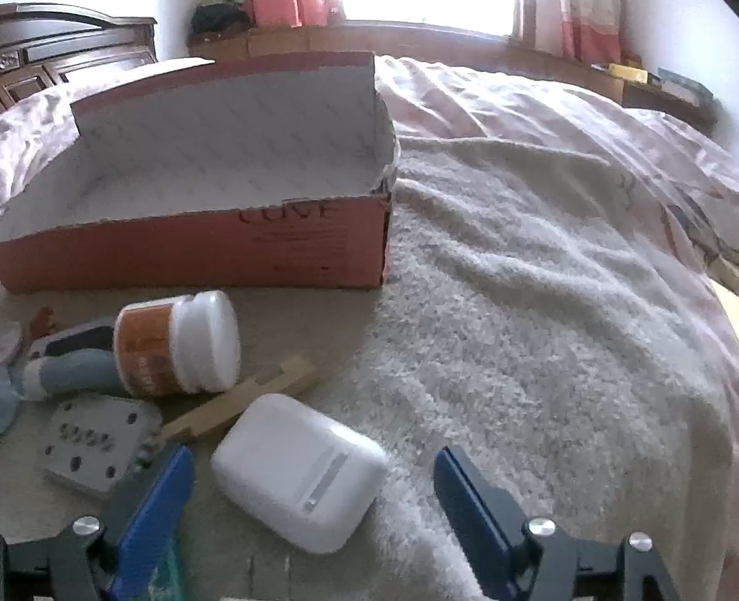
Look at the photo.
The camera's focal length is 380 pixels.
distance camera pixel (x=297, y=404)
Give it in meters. approximately 0.13 meters
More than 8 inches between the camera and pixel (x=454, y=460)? no
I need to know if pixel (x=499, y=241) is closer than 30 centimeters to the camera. yes
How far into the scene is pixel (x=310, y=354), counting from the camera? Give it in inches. approximately 6 inches
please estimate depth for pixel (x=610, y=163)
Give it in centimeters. approximately 29 centimeters
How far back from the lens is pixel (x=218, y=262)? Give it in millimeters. approximately 174 millimeters
